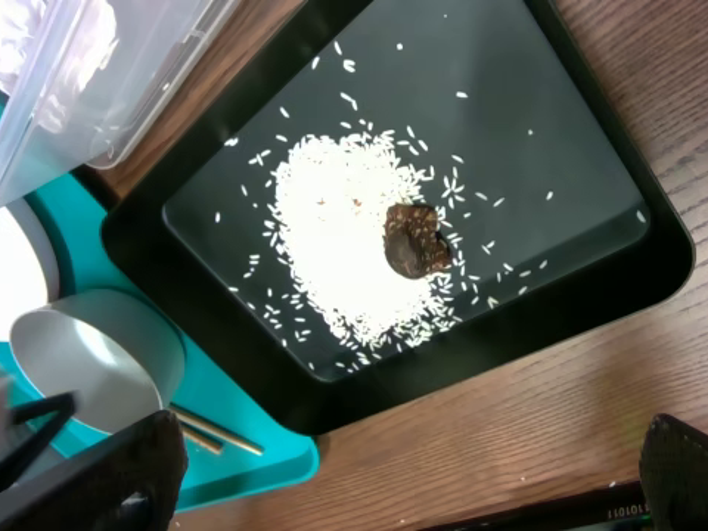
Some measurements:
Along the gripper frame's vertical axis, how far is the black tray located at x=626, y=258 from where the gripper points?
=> down by 1.1 in
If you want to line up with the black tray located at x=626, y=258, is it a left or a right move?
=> right
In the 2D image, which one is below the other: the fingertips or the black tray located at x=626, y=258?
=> the fingertips
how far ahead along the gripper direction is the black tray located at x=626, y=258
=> 5.9 in
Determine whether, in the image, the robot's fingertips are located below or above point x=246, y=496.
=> above
